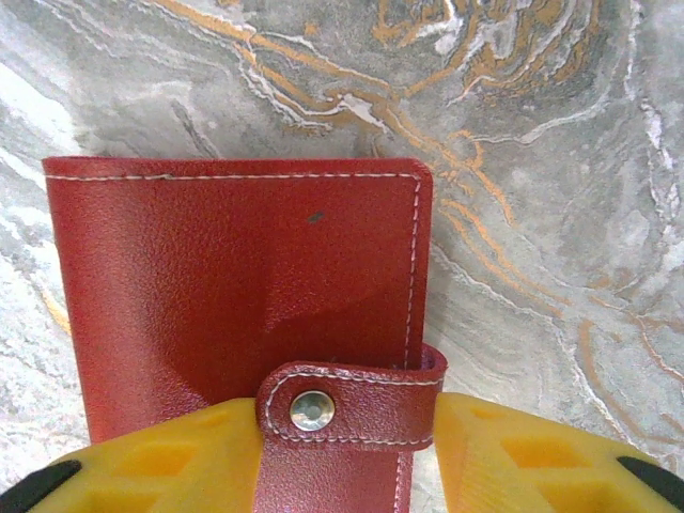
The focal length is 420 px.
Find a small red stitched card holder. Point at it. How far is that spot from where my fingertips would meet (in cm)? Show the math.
Where the fingertips would meet: pixel (348, 415), depth ≈ 9.3 cm
Small red stitched card holder: pixel (215, 273), depth ≈ 8.5 cm
Ahead = object depth − fingertip depth = 8.5 − 9.3 = -0.8 cm
Right of the fingertips ≈ -2.7 cm
Down from the fingertips ≈ -3.2 cm
Distance = √(ahead² + right² + down²) = √((-0.8)² + (-2.7)² + (-3.2)²) = 4.3 cm
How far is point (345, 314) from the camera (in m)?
0.09
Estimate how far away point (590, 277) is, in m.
0.10
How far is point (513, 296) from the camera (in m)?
0.10
